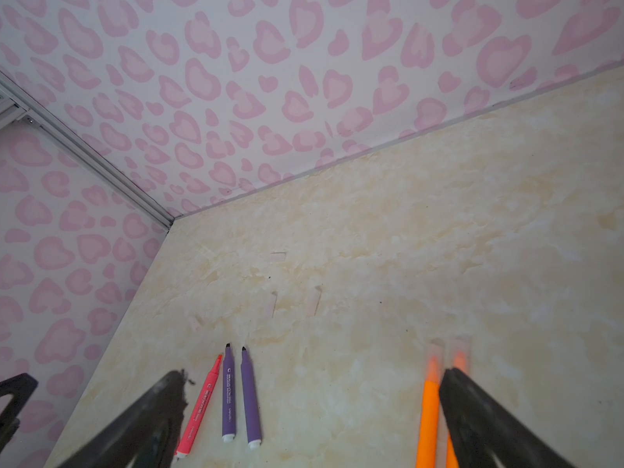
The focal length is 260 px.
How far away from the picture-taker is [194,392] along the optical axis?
1.325 feet

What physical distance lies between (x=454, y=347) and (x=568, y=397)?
0.089 meters

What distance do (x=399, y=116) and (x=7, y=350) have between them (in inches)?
34.90

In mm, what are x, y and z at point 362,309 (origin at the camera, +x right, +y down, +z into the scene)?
(68, 96, 354)

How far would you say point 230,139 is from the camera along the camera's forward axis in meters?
0.606

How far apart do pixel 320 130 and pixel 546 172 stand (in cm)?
38.5

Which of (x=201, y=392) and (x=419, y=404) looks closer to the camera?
(x=419, y=404)

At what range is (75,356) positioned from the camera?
602mm

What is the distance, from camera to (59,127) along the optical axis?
0.627m

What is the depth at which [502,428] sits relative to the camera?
6.5 cm

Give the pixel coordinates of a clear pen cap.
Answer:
[436, 349]

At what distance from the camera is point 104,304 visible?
0.671 m

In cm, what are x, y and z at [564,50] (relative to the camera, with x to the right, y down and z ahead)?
(39.0, -26.5, 40.7)

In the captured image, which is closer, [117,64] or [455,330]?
[455,330]

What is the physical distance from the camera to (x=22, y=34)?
0.497 meters

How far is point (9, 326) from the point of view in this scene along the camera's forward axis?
1.716 feet

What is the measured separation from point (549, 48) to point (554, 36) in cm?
1.5

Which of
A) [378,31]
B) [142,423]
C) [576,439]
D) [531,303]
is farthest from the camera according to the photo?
[378,31]
